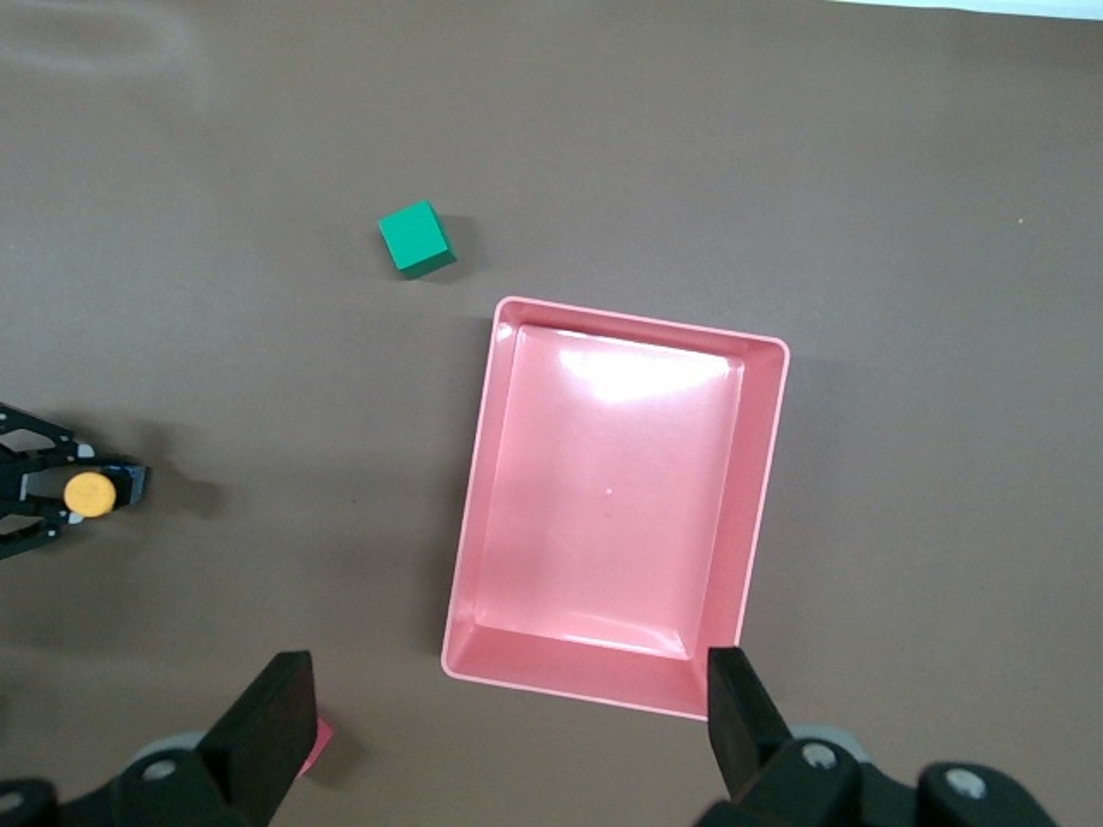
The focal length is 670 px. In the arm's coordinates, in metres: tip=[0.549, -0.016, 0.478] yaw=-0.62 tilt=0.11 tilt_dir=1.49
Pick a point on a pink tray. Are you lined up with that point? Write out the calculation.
Pink tray: at (759, 502)
Spot straight below the gripper: (567, 466)
Gap right in the picture ≈ 0.159 m
Gap up in the picture ≈ -0.021 m
Picture right, in the arm's axes = (cos(yaw), sin(yaw)) = (cos(-0.62), sin(-0.62)) = (0.814, -0.581)
Picture up, in the arm's axes = (-sin(yaw), cos(yaw)) = (0.581, 0.814)
Move = gap right * picture right + gap up * picture up = 0.159 * (0.814, -0.581) + (-0.021) * (0.581, 0.814) = (0.117, -0.109) m
Goal = tip + move = (0.549, -0.016) + (0.117, -0.109) = (0.666, -0.125) m
Length of the move = sqrt(0.117^2 + (-0.109)^2) = 0.160 m
Lined up (within 0.02 m)? 0.160 >= 0.02, so no
